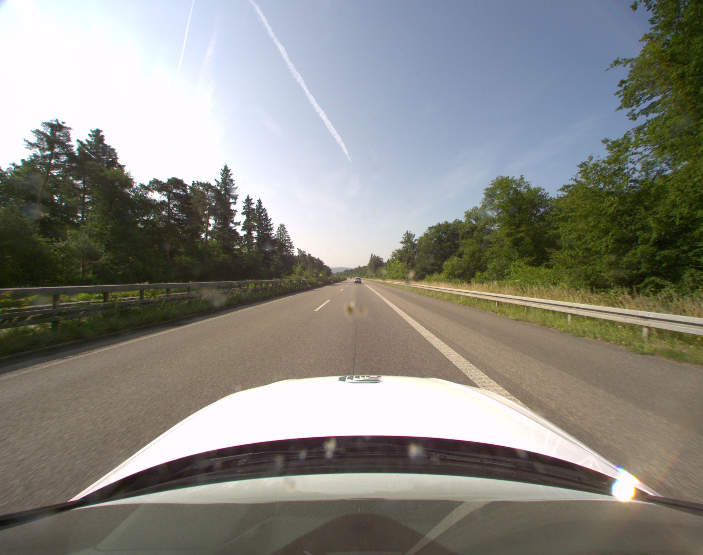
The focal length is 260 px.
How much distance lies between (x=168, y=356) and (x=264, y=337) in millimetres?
2174

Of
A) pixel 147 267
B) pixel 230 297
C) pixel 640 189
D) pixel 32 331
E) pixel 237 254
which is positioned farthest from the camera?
pixel 237 254

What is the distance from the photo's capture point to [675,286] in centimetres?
1365

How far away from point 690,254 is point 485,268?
35222 millimetres

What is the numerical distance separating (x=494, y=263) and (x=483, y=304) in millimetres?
38349

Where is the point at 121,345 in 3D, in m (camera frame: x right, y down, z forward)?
(-5.59, 1.65, 6.25)

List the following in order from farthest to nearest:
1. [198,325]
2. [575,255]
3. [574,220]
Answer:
[575,255] → [574,220] → [198,325]

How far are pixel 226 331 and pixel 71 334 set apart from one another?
331 centimetres

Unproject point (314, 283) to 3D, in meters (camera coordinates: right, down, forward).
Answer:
(-6.58, 1.15, 40.94)

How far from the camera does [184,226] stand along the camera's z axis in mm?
50586

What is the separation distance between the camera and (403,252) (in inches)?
3128

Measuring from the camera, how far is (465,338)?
6486mm

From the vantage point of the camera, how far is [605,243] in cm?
1656

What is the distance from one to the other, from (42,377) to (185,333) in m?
3.43

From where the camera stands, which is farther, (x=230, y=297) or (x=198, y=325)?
(x=230, y=297)

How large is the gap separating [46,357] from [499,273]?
162 feet

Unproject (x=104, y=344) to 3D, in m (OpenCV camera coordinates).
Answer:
(-6.18, 1.67, 6.45)

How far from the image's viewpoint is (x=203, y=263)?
59908 millimetres

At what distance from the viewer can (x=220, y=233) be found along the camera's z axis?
192ft

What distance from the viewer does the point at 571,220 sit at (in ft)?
66.3

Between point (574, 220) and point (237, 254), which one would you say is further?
point (237, 254)

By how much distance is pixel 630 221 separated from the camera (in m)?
18.0

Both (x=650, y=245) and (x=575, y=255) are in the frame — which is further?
(x=575, y=255)
